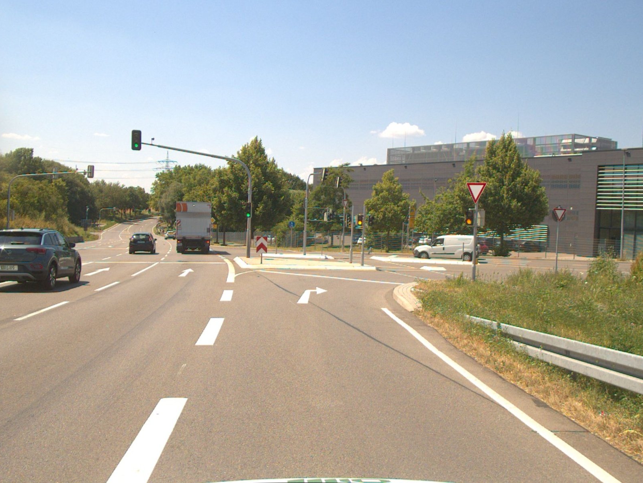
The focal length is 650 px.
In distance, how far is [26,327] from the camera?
10.2 meters

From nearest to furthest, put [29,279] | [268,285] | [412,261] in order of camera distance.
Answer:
[29,279] → [268,285] → [412,261]

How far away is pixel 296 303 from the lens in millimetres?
14448

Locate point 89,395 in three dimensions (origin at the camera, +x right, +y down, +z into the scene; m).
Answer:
(-2.17, 1.37, 6.02)

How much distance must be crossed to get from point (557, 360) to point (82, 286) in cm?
1417

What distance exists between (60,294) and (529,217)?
4463 cm

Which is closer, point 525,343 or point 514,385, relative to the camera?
point 514,385

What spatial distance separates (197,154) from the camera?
36.4 metres

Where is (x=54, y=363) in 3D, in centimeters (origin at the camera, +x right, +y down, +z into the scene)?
(-312, 136, 751)

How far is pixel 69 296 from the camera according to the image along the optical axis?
15.4 metres

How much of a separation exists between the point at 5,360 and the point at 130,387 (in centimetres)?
216

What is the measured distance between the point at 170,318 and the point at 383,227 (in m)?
50.5

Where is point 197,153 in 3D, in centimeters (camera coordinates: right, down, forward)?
(-705, -477, 3654)

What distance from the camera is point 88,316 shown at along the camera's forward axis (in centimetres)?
1159

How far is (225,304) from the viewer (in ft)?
46.3

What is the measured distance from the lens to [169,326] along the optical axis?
10641 millimetres

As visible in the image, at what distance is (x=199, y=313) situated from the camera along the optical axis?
1233cm

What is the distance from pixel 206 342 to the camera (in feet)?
30.1

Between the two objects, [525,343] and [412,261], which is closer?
[525,343]

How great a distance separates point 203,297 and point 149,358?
295 inches

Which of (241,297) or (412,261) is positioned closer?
(241,297)

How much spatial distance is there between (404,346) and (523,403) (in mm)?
3099

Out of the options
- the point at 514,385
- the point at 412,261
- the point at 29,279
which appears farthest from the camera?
the point at 412,261
